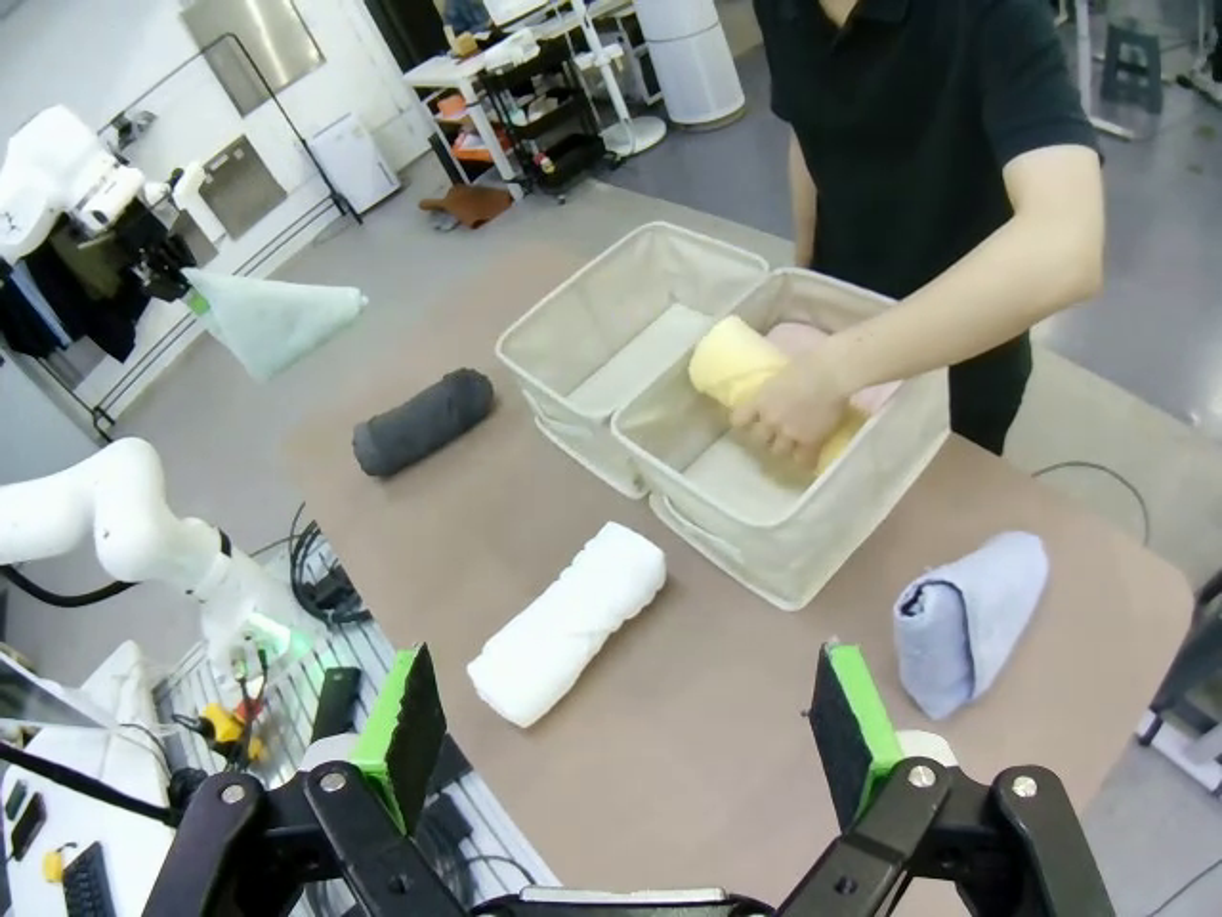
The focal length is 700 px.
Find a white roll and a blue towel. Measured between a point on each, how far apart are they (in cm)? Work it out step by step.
White roll: pixel (537, 658), depth ≈ 61.8 cm
Blue towel: pixel (961, 619), depth ≈ 43.4 cm
Difference across the image ≈ 31.8 cm
Depth difference = 61.8 − 43.4 = 18.4 cm
Total distance = √(difference across the image² + depth difference²) = √(31.8² + 18.4²) = 36.7 cm
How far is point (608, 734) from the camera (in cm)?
62.8
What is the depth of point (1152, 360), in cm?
157.8
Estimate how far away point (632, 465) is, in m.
0.71
